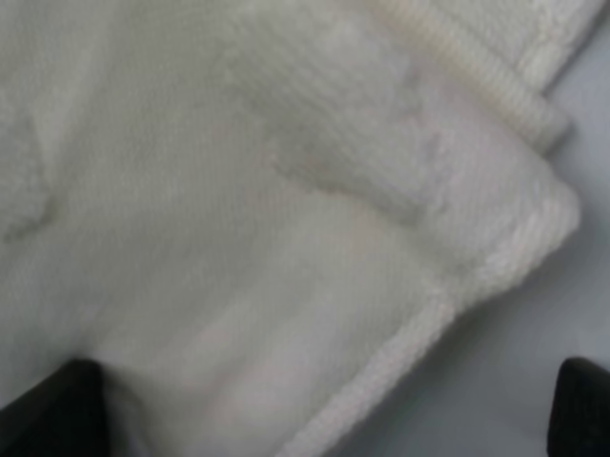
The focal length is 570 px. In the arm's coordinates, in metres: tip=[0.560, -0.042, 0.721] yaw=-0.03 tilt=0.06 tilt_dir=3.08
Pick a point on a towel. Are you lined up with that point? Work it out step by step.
Towel: at (240, 294)
Spot straight below the gripper: (326, 380)
Error right in the picture: about -0.016 m
Error up in the picture: about 0.024 m
Picture right, in the arm's axes = (cos(yaw), sin(yaw)) = (cos(-0.03), sin(-0.03)) = (1.000, -0.030)
Picture up, in the arm's axes = (-sin(yaw), cos(yaw)) = (0.030, 1.000)
Move = error right * picture right + error up * picture up = -0.016 * (1.000, -0.030) + 0.024 * (0.030, 1.000) = (-0.015, 0.024) m
Goal = tip + move = (0.560, -0.042) + (-0.015, 0.024) = (0.545, -0.018) m
Length of the move = sqrt((-0.015)^2 + 0.024^2) = 0.028 m
Lined up (within 0.02 m)? 0.028 >= 0.02, so no
